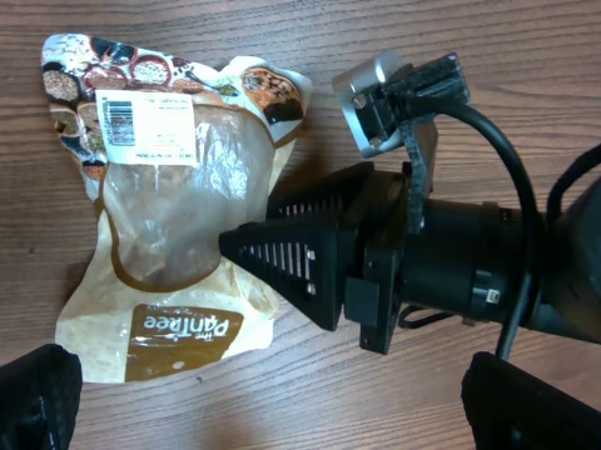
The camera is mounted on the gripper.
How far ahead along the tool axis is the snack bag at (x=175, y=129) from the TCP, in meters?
0.147 m from the fingertips.
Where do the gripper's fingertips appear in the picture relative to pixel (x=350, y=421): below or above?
In the picture, the gripper's fingertips are above pixel (x=350, y=421).
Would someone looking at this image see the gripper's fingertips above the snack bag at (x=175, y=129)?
No.
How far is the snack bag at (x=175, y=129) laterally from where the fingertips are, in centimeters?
4.9 cm left, roughly.
